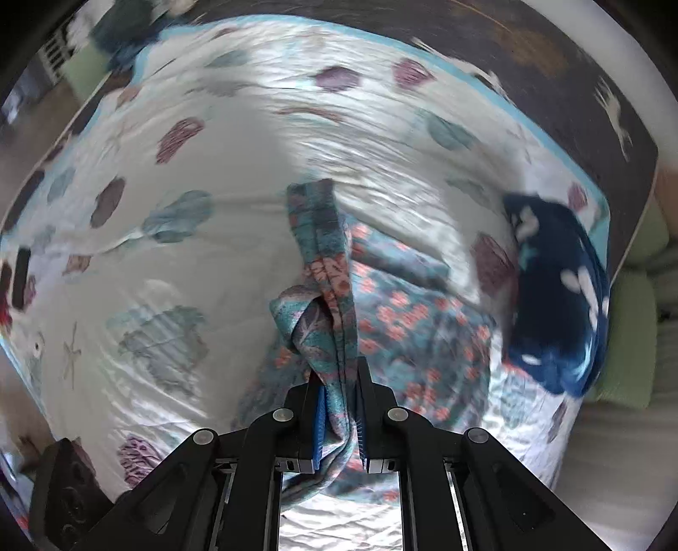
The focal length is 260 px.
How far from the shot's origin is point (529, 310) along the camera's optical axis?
269 millimetres

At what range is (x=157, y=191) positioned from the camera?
0.947ft

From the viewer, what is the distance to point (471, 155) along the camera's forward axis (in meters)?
0.423

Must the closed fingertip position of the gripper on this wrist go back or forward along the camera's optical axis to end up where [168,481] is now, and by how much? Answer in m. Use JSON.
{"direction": "back", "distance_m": 0.088}

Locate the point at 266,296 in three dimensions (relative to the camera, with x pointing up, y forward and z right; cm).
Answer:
(0.1, 24.0, -7.0)

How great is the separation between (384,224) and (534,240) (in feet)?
0.808

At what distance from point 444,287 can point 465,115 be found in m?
0.415

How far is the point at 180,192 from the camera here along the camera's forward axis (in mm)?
275

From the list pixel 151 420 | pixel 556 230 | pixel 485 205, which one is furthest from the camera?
pixel 485 205

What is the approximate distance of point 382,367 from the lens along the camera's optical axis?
9.82 inches

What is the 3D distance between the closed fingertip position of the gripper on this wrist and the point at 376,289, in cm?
14.4

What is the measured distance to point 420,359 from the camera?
10.22 inches

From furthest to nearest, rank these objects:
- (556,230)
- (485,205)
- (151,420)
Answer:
1. (485,205)
2. (556,230)
3. (151,420)

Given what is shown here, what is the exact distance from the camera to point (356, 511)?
21.4 cm

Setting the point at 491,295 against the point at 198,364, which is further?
the point at 491,295

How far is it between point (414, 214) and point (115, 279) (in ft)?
1.283

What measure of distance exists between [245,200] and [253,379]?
18.6cm

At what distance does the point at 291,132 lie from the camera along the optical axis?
30.0 cm

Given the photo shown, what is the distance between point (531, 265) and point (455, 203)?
0.141m

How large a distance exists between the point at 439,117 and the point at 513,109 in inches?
8.74

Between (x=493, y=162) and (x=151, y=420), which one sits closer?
(x=151, y=420)

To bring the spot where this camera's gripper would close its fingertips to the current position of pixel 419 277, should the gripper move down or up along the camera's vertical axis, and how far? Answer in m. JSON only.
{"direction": "up", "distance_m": 0.059}

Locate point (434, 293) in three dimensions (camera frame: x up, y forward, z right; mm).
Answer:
(5, 274, 103)

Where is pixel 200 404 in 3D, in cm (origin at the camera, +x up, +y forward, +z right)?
(-10.2, 21.0, -13.4)

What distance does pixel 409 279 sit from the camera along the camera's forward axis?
0.271 metres

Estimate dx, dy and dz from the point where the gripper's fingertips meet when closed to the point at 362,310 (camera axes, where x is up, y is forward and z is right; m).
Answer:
(0.025, 0.126, 0.021)

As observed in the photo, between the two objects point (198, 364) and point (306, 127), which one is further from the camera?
point (306, 127)
